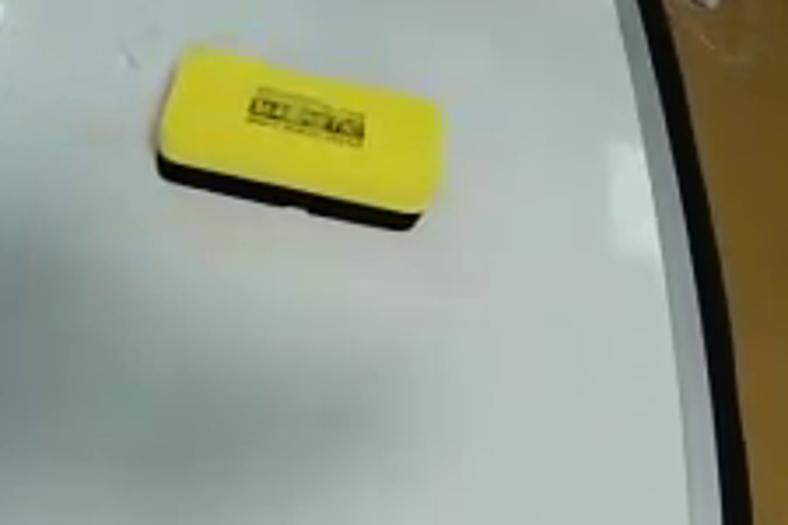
End to end, the eraser spans about 11 centimetres.
The eraser sits 28 centimetres from the camera.
